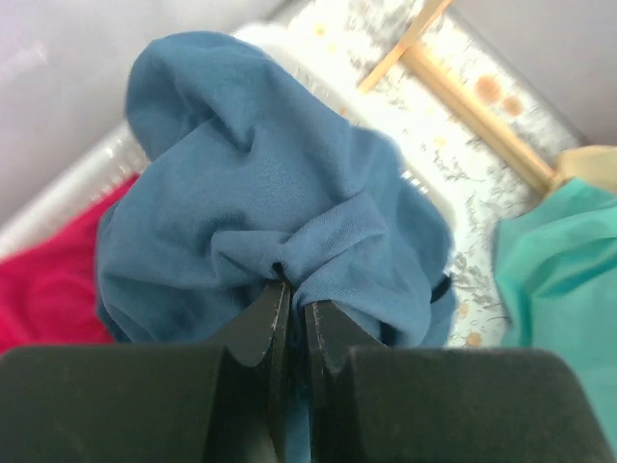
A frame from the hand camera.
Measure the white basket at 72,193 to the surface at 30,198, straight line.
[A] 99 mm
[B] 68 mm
A
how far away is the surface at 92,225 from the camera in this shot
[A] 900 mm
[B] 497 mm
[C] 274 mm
C
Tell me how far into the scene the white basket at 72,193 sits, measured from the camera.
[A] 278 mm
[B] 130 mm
A
